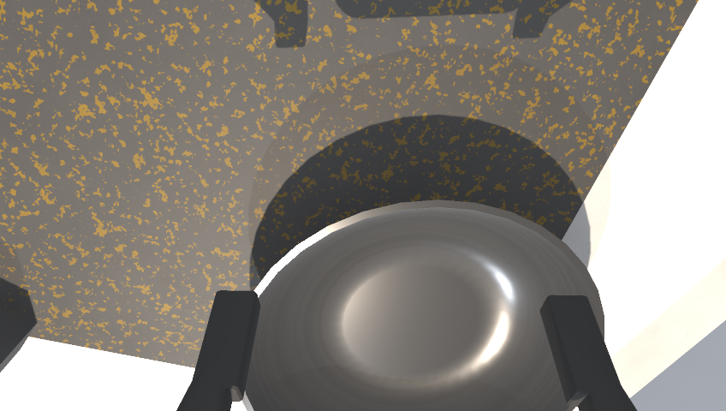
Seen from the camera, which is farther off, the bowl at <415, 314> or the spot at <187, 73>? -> Looks like the bowl at <415, 314>.
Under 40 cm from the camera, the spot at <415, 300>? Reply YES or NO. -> YES
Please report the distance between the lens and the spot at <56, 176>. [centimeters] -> About 18.9 cm from the camera.
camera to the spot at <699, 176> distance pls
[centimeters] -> The camera is 20.8 cm from the spot at <699, 176>.
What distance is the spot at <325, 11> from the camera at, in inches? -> I'd estimate 6.6 in.
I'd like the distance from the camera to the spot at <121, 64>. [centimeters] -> Its depth is about 17.2 cm.
